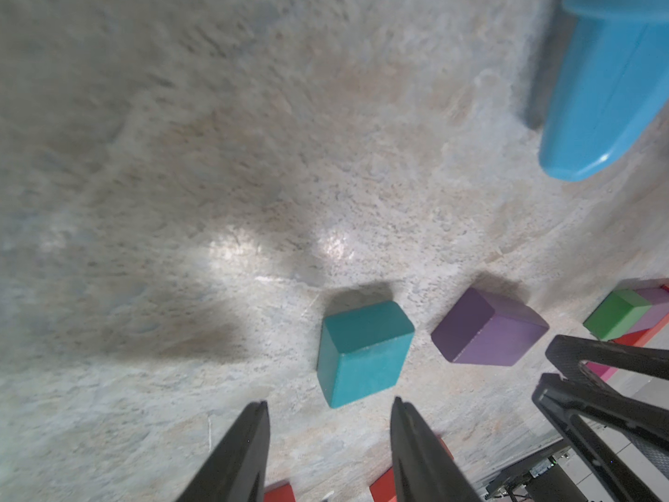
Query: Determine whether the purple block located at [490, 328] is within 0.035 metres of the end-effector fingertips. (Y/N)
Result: N.
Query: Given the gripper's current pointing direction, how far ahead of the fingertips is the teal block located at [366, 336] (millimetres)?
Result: 15 millimetres.
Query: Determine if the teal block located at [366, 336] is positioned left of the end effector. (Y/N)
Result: N.
